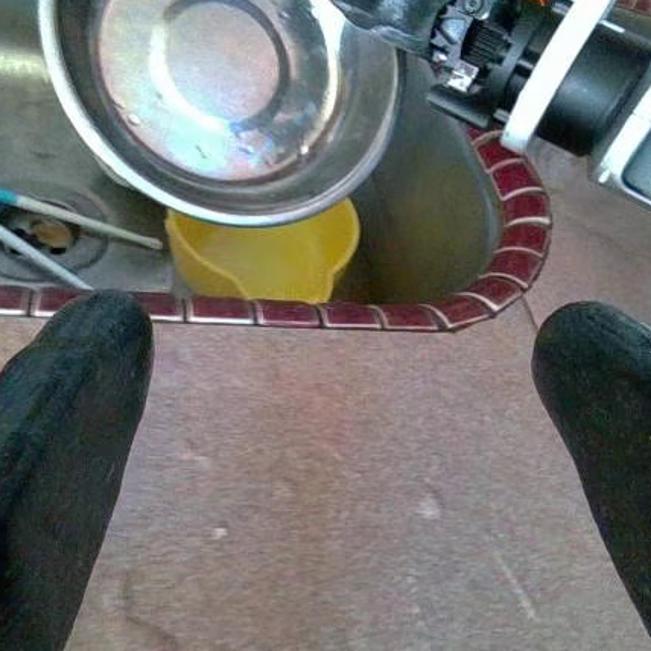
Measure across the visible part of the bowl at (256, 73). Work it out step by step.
Real span ≈ 14.0 cm
Edge pixels: (50, 73), (399, 73)
Span in pixels = 399 - 50 = 349 px
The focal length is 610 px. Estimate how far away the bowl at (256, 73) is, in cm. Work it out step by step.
Depth = focal length × real span / span in pixels = 610 × 14.0 / 349 = 24.5 cm
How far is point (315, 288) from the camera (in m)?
0.324
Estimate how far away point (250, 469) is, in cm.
14.9
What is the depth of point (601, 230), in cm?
25.3
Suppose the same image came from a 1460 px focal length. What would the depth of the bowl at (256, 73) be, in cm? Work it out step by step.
Depth = focal length × real span / span in pixels = 1460 × 14.0 / 349 = 58.6 cm
